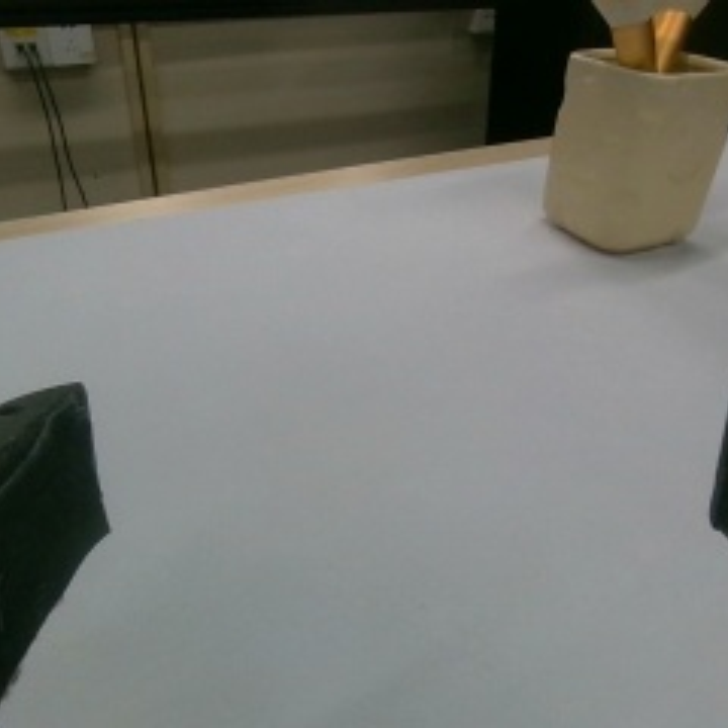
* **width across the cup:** 9.7 cm
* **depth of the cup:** 37.6 cm
